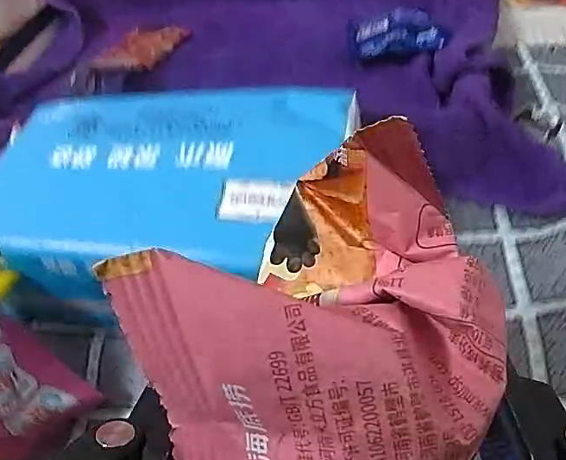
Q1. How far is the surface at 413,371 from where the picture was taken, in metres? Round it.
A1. It's roughly 0.07m from the lens.

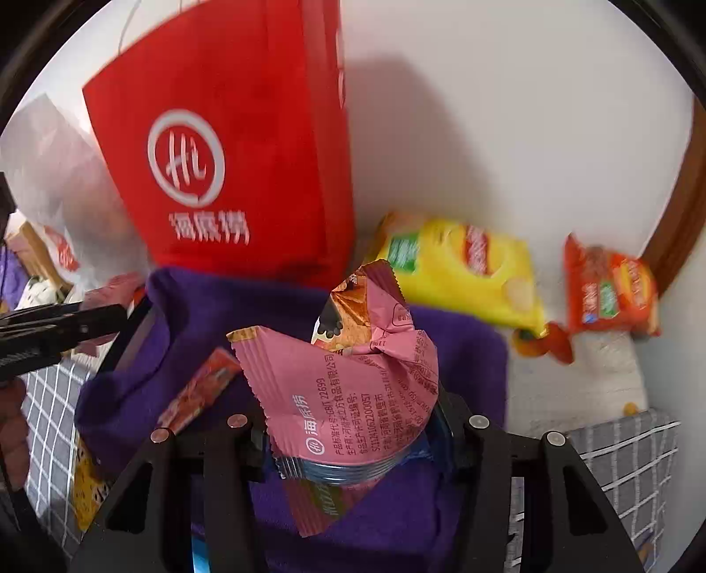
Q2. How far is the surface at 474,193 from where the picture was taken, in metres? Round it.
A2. It's roughly 0.27m from the lens.

